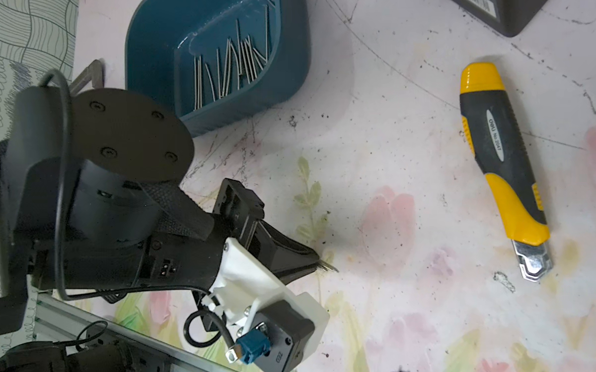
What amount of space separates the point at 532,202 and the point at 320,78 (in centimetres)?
23.2

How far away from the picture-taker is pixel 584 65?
8.51 inches

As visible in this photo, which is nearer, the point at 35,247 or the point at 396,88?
the point at 35,247

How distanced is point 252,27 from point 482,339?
0.396 meters

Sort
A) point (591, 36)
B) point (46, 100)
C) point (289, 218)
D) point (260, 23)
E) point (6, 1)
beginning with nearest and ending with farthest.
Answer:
point (46, 100)
point (591, 36)
point (289, 218)
point (260, 23)
point (6, 1)

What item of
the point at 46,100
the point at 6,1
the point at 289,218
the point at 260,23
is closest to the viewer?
the point at 46,100

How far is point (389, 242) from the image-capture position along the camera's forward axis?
0.963 ft

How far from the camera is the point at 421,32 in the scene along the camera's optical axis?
0.969 ft

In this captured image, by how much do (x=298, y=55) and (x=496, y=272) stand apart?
0.260 m

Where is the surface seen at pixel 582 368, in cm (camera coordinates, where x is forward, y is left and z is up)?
(19.8, -19.5, -11.7)

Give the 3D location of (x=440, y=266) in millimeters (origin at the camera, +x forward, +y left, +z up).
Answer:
(263, -120, -63)

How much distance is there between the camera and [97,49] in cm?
65.5

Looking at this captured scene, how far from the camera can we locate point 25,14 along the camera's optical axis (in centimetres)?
69.7

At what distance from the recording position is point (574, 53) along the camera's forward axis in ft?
0.724

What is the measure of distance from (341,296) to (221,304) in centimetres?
12.4

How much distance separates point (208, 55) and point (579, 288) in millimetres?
465

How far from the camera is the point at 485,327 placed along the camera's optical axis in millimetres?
237

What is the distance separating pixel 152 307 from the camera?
49.2 cm

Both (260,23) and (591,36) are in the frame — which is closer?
(591,36)

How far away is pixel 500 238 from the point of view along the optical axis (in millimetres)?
237

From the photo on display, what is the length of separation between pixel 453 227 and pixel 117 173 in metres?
0.233

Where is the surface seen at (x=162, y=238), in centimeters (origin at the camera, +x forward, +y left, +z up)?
(23.8, 8.9, -3.3)
